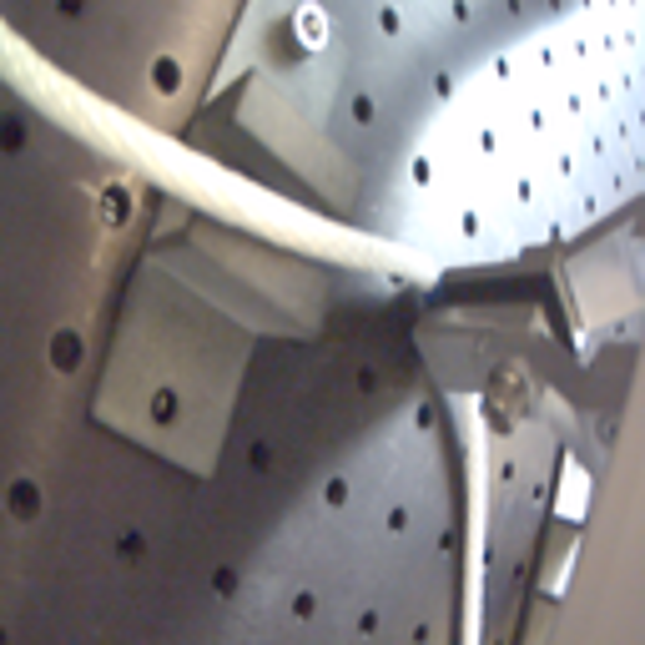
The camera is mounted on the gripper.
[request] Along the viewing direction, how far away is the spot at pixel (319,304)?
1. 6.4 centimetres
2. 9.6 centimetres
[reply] 2
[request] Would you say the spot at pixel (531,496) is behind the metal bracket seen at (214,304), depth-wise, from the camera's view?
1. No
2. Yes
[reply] 2
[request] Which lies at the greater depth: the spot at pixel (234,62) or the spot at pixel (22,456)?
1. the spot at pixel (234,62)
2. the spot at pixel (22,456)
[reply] 1
